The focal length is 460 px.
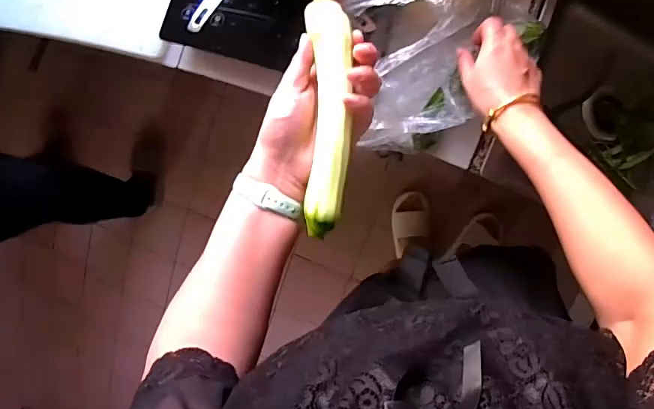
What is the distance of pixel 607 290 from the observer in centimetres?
30.9

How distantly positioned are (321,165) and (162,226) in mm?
1341

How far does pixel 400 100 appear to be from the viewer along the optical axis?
592mm

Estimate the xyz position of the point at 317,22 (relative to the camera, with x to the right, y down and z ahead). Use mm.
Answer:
(-10, -166, 396)

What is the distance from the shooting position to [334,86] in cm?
38.0

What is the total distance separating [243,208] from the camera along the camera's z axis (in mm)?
393

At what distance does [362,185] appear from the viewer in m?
1.360

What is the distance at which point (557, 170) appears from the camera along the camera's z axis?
37.5 centimetres

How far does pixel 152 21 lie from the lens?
0.619 metres

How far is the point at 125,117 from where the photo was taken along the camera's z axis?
56.05 inches

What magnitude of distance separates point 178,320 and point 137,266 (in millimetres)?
1414

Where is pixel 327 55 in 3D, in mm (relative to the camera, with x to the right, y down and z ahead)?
(0, -131, 388)

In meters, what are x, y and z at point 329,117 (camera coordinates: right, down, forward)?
(0.002, -0.073, 0.382)

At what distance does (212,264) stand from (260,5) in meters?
0.366

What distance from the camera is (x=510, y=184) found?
1.945ft
